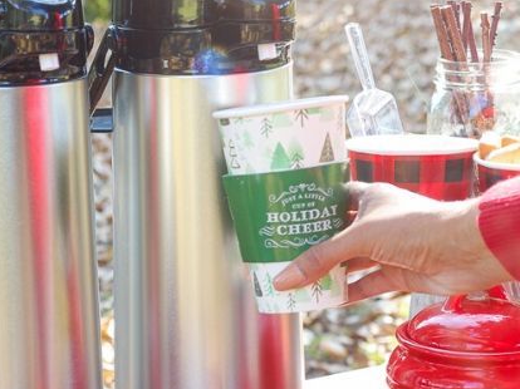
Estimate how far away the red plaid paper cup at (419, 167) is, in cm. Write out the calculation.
Edges: (348, 162), (474, 170)
True size ≈ 12.2 cm
Size in pixels = √((474 - 348)² + (170 - 162)²) = 126 px
Focal length ≈ 1360 px
Depth = focal length × true size / size in pixels = 1360 × 12.2 / 126 = 131.7 cm
